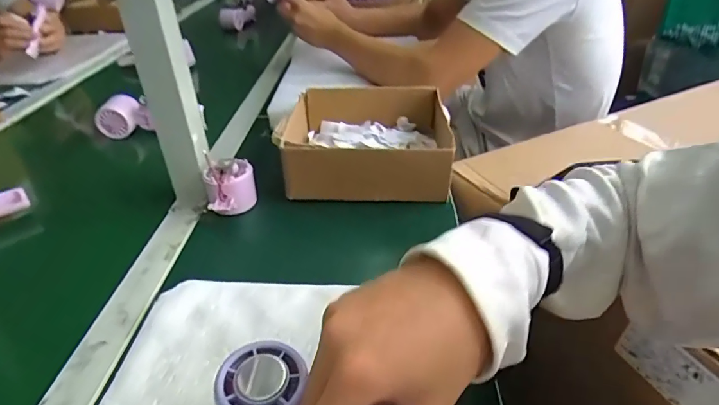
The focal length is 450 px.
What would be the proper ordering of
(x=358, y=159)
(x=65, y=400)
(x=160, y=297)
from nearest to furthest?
(x=65, y=400), (x=160, y=297), (x=358, y=159)

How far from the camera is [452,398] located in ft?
0.755

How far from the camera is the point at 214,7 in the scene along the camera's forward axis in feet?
3.910

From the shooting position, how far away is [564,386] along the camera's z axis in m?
0.573

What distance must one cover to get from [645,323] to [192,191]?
47.2 centimetres

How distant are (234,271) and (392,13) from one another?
76.1 centimetres

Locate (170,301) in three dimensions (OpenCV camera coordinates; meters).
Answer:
(-0.168, 0.088, 0.402)

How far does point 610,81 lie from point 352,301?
799 millimetres

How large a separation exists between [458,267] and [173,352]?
250 mm

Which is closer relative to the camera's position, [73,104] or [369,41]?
[369,41]

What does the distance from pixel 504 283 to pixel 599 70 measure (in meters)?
0.731

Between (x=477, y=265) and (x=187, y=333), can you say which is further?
(x=187, y=333)

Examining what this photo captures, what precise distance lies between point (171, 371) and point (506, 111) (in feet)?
2.509

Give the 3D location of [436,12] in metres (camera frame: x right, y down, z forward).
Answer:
(0.177, -0.433, 1.035)

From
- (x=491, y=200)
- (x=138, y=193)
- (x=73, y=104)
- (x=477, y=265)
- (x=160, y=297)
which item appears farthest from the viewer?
(x=138, y=193)

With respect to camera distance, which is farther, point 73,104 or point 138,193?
point 138,193

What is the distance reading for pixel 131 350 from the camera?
14.40 inches

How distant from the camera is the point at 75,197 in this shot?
1.088 meters

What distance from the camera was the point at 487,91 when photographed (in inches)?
33.77

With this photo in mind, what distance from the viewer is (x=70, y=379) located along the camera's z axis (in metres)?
0.352

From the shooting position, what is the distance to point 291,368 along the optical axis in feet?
0.925

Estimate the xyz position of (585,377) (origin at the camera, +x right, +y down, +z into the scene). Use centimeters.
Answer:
(28.2, 21.8, 56.5)

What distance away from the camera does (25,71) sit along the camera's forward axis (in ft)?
3.053
